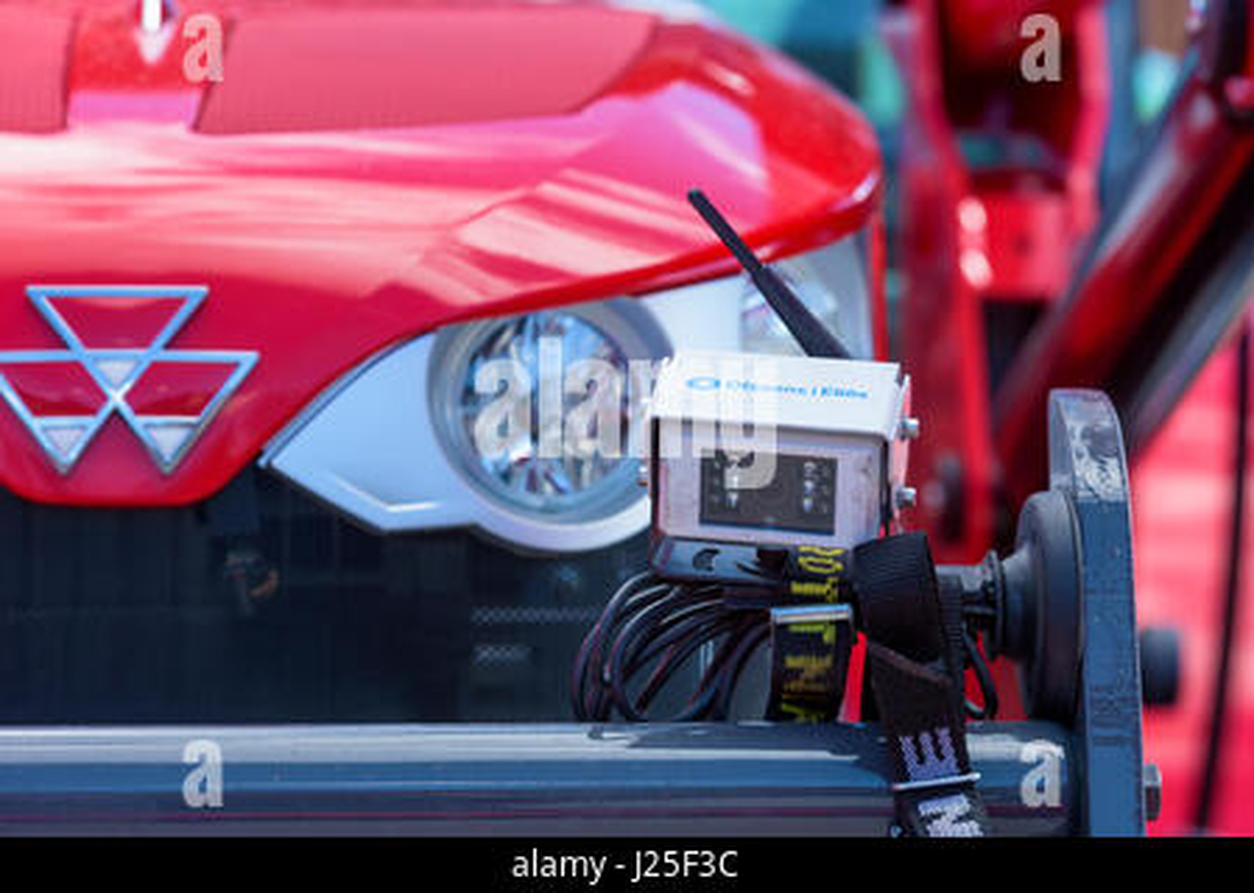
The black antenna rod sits 1.33 m from the camera.
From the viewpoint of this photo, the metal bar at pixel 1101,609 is 1.23 m away.
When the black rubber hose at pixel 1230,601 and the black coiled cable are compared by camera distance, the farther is the black rubber hose.
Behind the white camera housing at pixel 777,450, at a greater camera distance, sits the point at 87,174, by 0.20 m.
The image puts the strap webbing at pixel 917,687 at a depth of 1.23 m.
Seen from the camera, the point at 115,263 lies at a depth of 1.40 m.
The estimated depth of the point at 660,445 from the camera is 1.26 m.
